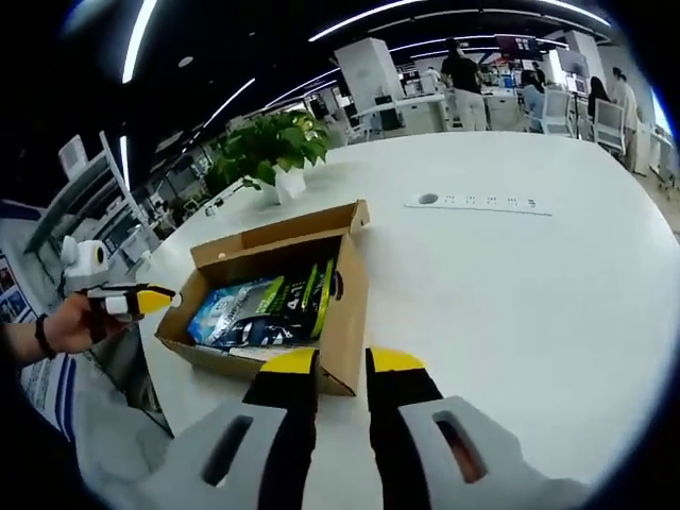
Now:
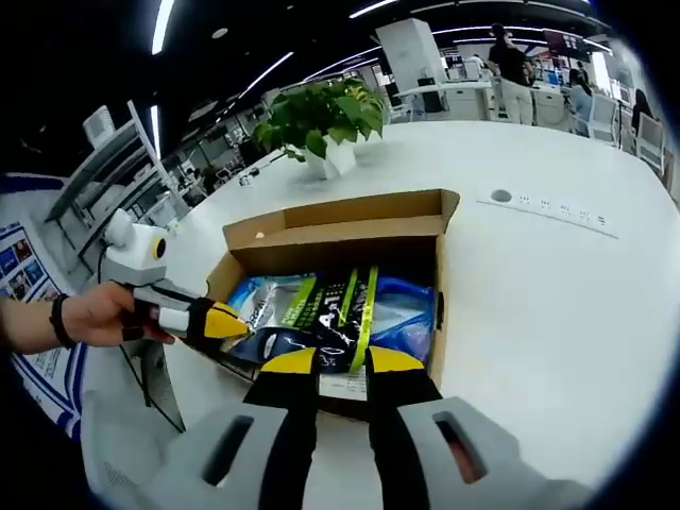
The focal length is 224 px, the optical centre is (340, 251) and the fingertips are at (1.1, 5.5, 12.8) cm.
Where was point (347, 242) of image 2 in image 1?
[282, 249]
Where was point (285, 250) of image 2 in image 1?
[240, 261]
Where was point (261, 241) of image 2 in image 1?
[223, 258]
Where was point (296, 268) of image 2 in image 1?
[250, 276]
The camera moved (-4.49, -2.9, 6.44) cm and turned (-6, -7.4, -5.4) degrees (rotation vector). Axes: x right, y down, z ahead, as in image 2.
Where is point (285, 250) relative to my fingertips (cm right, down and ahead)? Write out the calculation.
Same point in image 1: (240, 261)
Lens distortion: small
Without the rotation = (240, 261) rotated by (6, 7.4, 5.4) degrees = (273, 230)
Parallax in y = 230 - 250 = -20 px
Pixels from centre = 230 - 251 = -21 px
Depth = (focal length · move down - pixels from centre · move ahead) / parallax = (224 · (-2.9) - (-21) · 6.44) / (-20) = (-649.6 - (-135.24)) / (-20) = -514.36 / (-20) = 25.7 cm
Right of the camera ≈ -6.5 cm
Down from the camera ≈ -0.1 cm
From the fingertips = (right, down, depth) - fingertips = (-6.5, -0.1, 25.7) - (1.1, 5.5, 12.8) = (-7.6, -5.6, 12.9) cm
If I closed now, would that point be between the fingertips? no
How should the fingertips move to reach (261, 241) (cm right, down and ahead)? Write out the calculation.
Same point in image 1: (223, 258)
Lens distortion: small
Without the rotation = (223, 258) rotated by (6, 7.4, 5.4) degrees = (258, 226)
Parallax in y = 226 - 241 = -15 px
Pixels from centre = 226 - 251 = -25 px
Depth = (focal length · move down - pixels from centre · move ahead) / parallax = (224 · (-2.9) - (-25) · 6.44) / (-15) = (-649.6 - (-161)) / (-15) = -488.6 / (-15) = 32.6 cm
Right of the camera ≈ -12.0 cm
Down from the camera ≈ -1.5 cm
From the fingertips = (right, down, depth) - fingertips = (-12.0, -1.5, 32.6) - (1.1, 5.5, 12.8) = (-13.1, -7.0, 19.8) cm
If I closed now, would that point be between the fingertips? no
